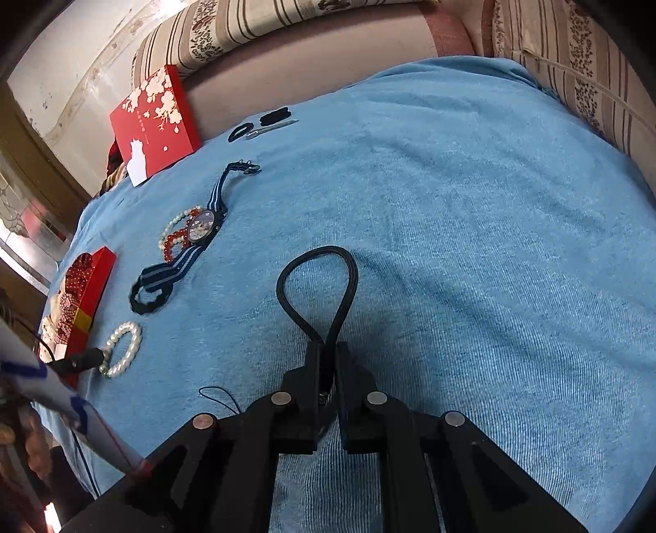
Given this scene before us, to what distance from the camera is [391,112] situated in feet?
0.776

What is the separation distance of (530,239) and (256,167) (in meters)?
0.262

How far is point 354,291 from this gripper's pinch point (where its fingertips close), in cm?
3.7

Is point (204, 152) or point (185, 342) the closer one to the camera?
point (185, 342)

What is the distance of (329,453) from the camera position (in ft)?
0.315

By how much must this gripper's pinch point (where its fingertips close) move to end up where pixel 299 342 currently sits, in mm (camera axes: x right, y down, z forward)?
(-14, -5, 5)

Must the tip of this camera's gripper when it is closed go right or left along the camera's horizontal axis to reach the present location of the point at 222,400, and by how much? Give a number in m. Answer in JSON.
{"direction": "left", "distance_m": 0.061}

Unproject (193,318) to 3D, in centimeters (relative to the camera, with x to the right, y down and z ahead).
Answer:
(-9.9, 2.6, 17.2)

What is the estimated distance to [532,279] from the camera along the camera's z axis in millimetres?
102

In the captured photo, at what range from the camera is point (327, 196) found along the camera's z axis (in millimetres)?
190

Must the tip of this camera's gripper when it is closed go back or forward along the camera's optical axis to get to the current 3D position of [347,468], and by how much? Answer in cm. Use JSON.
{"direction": "back", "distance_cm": 3.9}

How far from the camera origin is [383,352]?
4.57 inches

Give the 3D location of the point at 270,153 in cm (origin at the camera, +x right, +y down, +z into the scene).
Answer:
(-6.5, -15.5, 26.9)

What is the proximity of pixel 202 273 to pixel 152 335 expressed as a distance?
0.073 m

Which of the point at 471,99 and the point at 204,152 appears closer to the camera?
the point at 471,99

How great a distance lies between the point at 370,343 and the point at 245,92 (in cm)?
55.8

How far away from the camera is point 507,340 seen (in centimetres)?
9.3

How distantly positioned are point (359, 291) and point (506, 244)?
0.305ft

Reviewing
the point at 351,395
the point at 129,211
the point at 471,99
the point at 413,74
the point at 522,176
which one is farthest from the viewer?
the point at 129,211

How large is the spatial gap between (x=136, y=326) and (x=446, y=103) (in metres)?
0.411

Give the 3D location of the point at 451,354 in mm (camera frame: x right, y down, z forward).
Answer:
(58, 33, 102)

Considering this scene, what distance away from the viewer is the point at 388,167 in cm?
18.3

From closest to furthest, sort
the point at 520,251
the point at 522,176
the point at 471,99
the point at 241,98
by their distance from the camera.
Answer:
1. the point at 520,251
2. the point at 522,176
3. the point at 471,99
4. the point at 241,98

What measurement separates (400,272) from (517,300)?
2.62 inches

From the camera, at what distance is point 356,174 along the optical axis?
192 mm

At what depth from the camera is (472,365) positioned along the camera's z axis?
0.314ft
